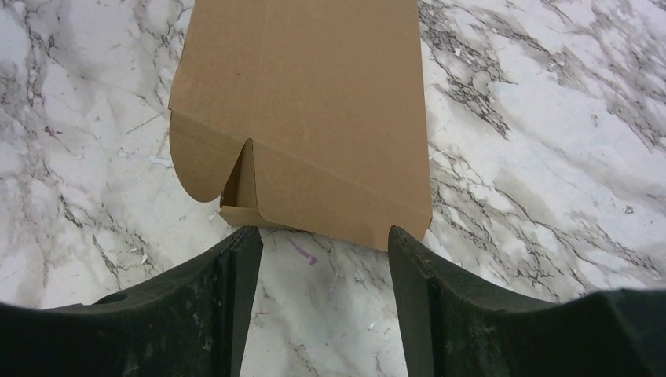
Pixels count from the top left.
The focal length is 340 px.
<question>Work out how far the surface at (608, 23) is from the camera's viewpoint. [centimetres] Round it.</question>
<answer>The camera is 32cm from the surface at (608, 23).</answer>
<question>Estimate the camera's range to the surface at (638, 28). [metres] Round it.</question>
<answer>0.32m from the camera.</answer>
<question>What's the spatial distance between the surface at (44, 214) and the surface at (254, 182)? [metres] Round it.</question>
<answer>Looks like 0.20m.</answer>
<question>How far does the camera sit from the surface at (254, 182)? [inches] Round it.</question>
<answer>Approximately 5in.</answer>
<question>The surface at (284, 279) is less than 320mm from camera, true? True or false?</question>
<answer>true</answer>
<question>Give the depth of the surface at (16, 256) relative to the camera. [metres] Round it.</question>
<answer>0.22m.</answer>
